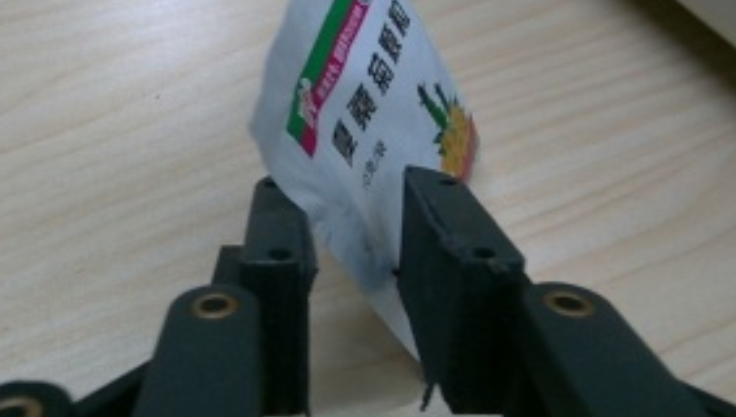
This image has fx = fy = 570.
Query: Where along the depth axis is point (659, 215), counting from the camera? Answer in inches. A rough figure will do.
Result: 6 inches.
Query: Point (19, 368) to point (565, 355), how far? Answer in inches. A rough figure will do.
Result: 5 inches.
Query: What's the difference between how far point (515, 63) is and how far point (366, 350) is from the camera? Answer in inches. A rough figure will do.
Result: 2 inches.
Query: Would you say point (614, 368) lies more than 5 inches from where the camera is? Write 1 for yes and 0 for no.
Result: 0
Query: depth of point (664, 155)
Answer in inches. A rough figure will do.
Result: 7 inches.
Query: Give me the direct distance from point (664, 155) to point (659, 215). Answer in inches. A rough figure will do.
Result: 1 inch.
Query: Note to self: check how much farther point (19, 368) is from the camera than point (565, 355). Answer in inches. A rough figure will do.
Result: 2 inches.
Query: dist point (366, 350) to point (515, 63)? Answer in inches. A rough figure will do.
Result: 4 inches.
